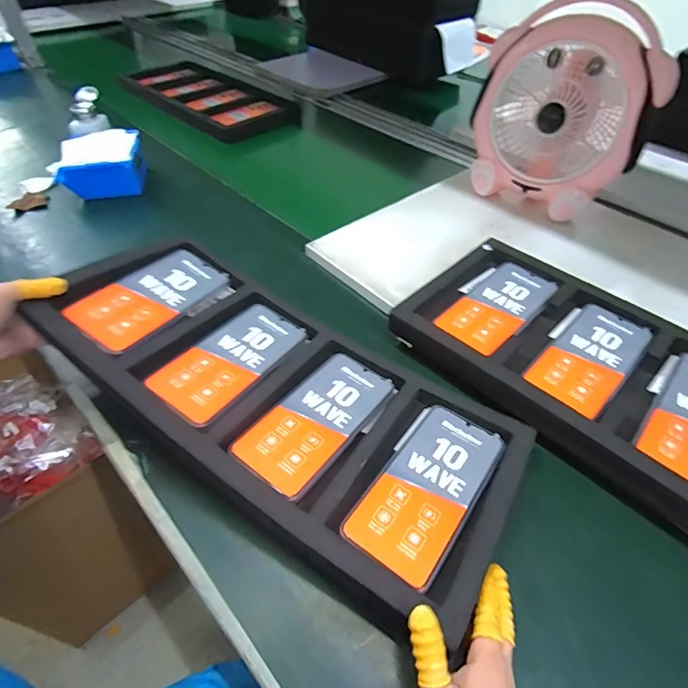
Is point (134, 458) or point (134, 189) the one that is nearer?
point (134, 458)

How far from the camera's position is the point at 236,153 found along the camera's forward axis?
100.4 cm

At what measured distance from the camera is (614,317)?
51.4cm

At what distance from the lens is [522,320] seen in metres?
0.516

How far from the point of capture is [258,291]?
0.535 m

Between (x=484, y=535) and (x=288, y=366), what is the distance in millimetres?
244

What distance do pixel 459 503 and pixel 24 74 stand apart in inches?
60.36

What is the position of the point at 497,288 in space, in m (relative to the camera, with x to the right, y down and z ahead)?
(0.195, -0.071, 0.550)

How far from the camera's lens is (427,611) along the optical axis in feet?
0.929

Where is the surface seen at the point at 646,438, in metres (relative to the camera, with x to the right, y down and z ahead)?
(0.284, 0.088, 0.407)

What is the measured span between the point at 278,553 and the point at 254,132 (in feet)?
3.080

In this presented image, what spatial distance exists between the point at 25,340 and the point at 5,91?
1.112m

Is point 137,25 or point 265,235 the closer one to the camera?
point 265,235

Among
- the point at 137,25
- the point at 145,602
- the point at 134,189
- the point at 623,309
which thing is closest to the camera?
the point at 623,309

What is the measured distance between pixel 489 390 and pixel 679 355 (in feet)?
0.740

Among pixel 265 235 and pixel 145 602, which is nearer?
pixel 265 235

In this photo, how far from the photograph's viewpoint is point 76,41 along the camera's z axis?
1550 mm

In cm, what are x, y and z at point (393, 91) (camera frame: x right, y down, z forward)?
(13.8, -70.1, 120.6)

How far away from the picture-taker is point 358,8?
1.393m

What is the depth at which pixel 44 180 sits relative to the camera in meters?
0.784

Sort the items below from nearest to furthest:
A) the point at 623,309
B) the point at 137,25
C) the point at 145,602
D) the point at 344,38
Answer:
the point at 623,309 < the point at 145,602 < the point at 344,38 < the point at 137,25

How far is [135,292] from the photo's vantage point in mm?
478

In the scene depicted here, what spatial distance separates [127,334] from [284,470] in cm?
21.6
